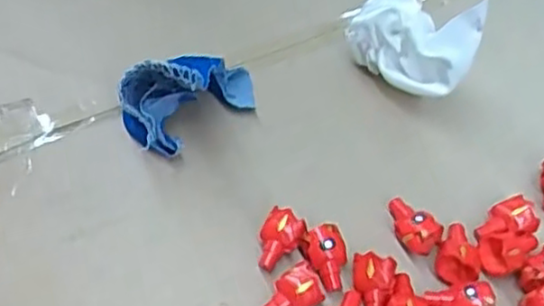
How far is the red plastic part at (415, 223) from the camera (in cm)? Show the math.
Edge pixels: (388, 202), (434, 248)
Real size ≈ 2.7 cm
Size in pixels = √((434 - 388)² + (248 - 202)²) = 65 px
Focal length ≈ 700 px
Distance from the camera = focal length · real size / size in pixels = 700 · 2.7 / 65 = 29.1 cm
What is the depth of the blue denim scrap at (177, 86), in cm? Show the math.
Edge pixels: (120, 106), (256, 106)
Real size ≈ 6.2 cm
Size in pixels = 256 - 120 = 136 px
Distance from the camera = focal length · real size / size in pixels = 700 · 6.2 / 136 = 31.9 cm
